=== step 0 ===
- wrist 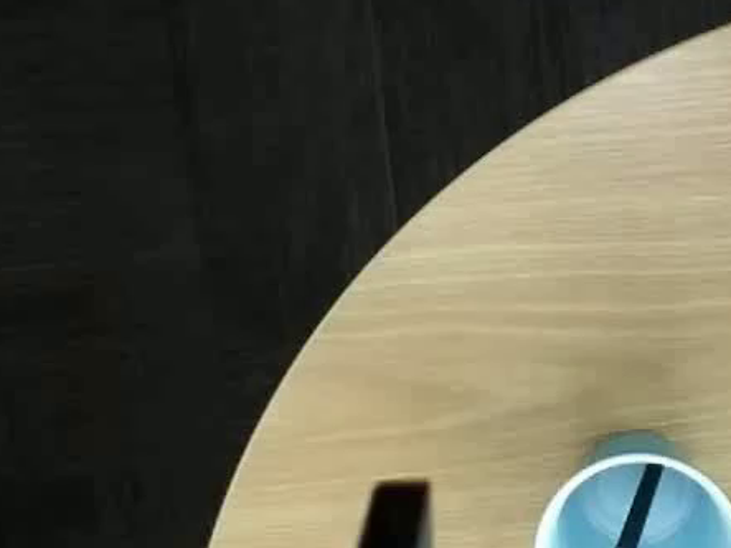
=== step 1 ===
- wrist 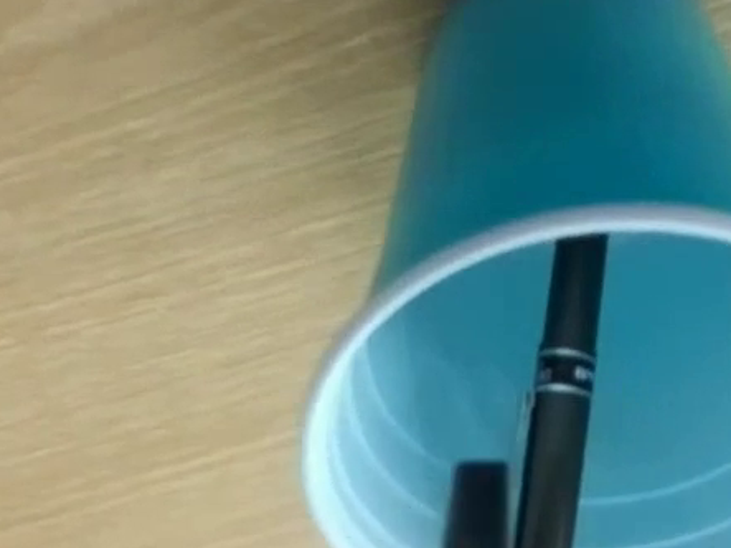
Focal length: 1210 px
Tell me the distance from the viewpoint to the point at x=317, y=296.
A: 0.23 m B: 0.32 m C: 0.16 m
B
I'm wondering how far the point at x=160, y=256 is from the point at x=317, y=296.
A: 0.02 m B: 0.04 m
B
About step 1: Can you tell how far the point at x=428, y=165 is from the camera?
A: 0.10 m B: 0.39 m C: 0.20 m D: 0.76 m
C
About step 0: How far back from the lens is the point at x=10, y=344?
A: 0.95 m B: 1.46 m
B
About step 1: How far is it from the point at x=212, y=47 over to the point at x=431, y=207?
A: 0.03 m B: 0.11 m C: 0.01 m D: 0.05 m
B
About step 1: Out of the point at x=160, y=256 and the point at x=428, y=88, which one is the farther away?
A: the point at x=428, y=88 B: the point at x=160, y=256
B
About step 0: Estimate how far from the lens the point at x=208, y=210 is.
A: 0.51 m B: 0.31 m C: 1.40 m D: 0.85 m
C
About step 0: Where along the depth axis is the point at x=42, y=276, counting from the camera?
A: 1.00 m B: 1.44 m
B
